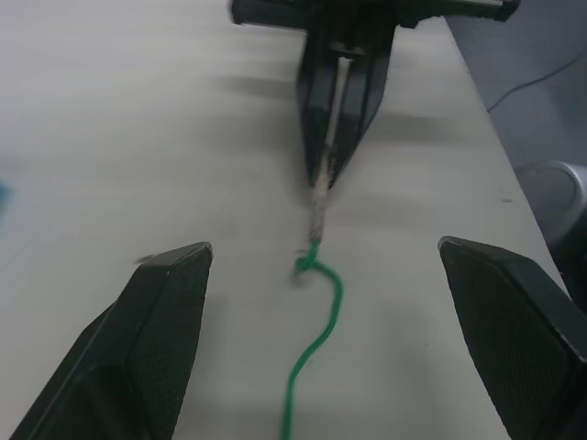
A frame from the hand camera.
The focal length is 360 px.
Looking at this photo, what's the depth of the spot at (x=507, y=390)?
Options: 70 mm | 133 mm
70 mm
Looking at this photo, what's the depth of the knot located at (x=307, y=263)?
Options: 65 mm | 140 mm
140 mm
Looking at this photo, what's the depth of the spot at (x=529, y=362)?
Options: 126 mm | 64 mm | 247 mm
64 mm
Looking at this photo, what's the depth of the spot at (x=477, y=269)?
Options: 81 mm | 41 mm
81 mm
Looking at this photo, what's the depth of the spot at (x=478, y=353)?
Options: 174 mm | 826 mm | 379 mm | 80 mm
80 mm
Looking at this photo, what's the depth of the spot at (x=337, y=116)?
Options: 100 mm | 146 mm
146 mm
